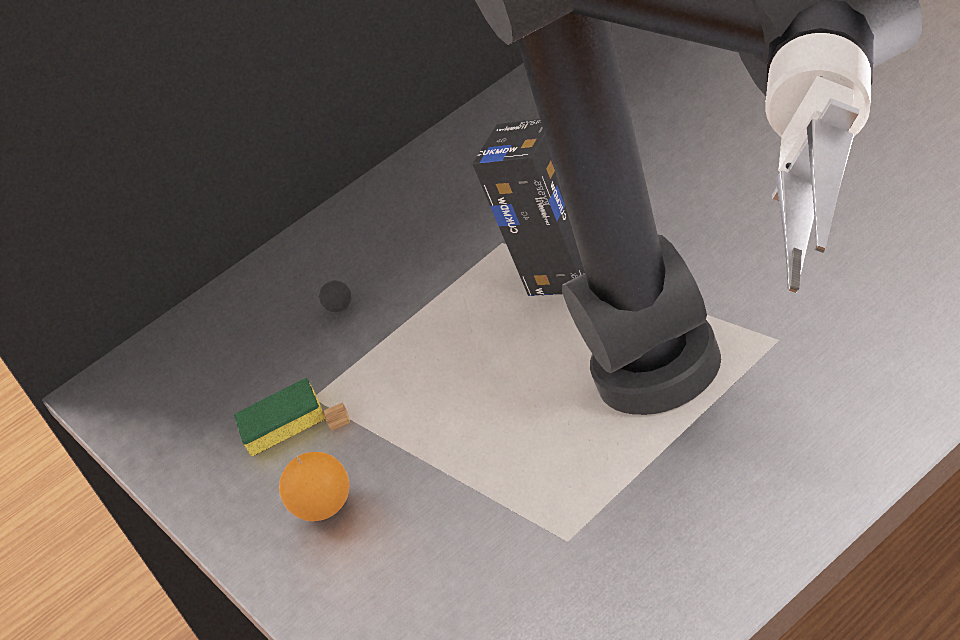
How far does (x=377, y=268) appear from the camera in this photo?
1828 millimetres

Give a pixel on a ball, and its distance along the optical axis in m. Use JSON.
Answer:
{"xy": [335, 296], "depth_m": 1.752}

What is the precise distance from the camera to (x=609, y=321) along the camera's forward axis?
1371 millimetres

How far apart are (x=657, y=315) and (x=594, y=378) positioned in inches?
4.30

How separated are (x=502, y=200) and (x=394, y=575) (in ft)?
1.419

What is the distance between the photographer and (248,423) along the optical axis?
1618mm

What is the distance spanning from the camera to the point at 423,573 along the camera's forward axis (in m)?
1.367

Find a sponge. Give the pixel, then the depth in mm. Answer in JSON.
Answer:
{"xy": [279, 417], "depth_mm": 1606}

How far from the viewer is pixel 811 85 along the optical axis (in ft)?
3.269

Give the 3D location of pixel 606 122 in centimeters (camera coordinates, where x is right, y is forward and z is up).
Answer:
(10.3, 119.1, 16.0)

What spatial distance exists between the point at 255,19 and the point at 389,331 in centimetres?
46.9

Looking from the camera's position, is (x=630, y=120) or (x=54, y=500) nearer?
(x=630, y=120)

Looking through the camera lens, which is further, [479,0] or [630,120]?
[630,120]

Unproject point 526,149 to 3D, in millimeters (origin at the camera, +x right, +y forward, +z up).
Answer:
(49, 1543, 179)

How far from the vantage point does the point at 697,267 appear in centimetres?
159.2

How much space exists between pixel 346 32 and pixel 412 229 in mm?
295

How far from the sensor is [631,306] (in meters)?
1.367

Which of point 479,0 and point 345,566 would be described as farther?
point 345,566

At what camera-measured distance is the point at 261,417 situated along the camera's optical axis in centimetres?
161.8
